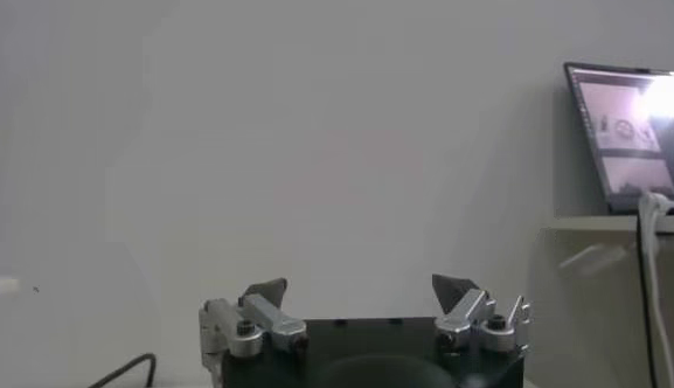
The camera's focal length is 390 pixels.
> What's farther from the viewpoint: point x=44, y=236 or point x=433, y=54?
point x=433, y=54
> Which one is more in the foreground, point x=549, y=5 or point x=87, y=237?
point x=87, y=237
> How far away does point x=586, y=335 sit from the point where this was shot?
roughly 614 millimetres
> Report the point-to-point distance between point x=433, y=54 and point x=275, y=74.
roughly 251 millimetres
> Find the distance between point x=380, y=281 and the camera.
roughly 567 millimetres
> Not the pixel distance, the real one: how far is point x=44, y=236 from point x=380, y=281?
roughly 453 millimetres
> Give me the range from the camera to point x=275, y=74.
roughly 564 millimetres
